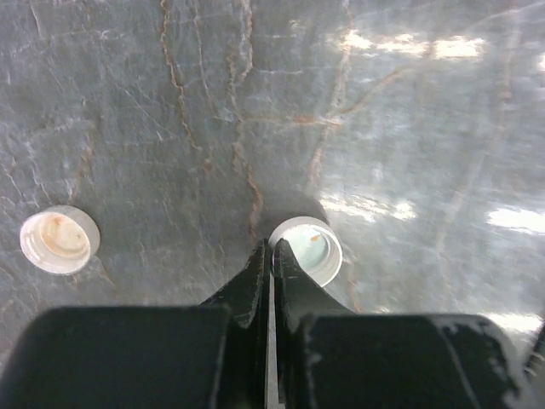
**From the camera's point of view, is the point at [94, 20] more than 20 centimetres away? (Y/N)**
N

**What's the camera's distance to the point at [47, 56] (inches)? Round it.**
approximately 5 inches

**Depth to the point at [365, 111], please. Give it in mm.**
approximately 142 millimetres

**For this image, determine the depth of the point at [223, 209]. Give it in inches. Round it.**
approximately 6 inches

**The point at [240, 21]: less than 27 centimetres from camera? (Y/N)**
Y

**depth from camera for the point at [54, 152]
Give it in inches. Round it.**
approximately 6 inches

